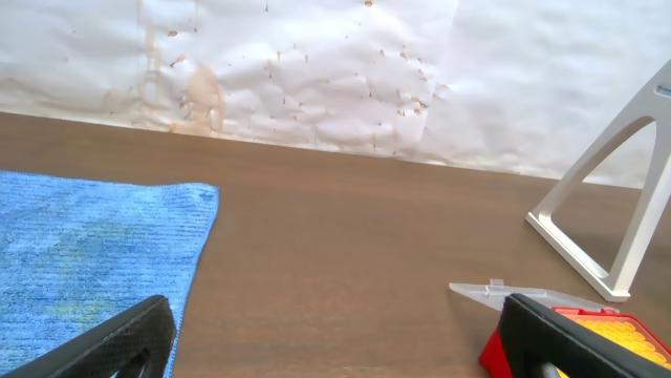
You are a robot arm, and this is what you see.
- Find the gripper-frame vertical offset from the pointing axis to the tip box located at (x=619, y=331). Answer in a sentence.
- The TCP, moving up or down in the gripper frame to center on the tip box located at (x=619, y=331), needs to go 151 mm down.
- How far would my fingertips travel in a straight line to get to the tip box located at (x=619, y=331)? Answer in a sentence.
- The gap from the gripper tips to the tip box located at (x=619, y=331) is around 306 mm.
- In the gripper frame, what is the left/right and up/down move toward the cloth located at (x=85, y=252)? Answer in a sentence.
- The sideways and vertical offset from the gripper's axis to the cloth located at (x=85, y=252) is 246 mm left and 125 mm down.
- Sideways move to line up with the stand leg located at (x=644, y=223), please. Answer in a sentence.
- The sideways correction needed to align the end effector with the stand leg located at (x=644, y=223) is 334 mm right.
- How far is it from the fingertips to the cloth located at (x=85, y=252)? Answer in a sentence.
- Measured from the fingertips, the cloth located at (x=85, y=252) is 328 mm away.
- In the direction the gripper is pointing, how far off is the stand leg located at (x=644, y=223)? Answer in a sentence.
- The forward offset of the stand leg located at (x=644, y=223) from the gripper's fingertips along the approach axis is 270 mm.
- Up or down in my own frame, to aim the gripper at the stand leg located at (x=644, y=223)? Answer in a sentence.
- For pointing at the stand leg located at (x=644, y=223), the required vertical shift in the end effector's frame is down.
